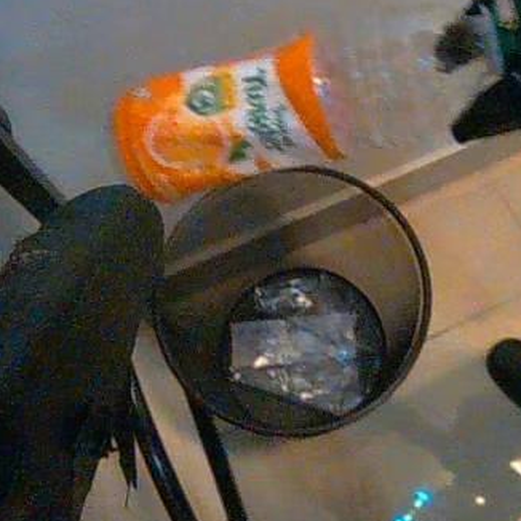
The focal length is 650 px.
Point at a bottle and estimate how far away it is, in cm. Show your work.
Position in the image: (230, 125)
Opposite edges: (286, 44), (309, 161)
Size in pixels = √((309 − 286)² + (161 − 44)²) = 119 px
Actual size ≈ 5.0 cm
Depth = focal length × actual size / size in pixels = 650 × 5.0 / 119 = 27.3 cm
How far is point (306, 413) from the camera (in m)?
0.740
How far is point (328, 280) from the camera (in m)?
0.802
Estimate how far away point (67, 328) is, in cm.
6.8
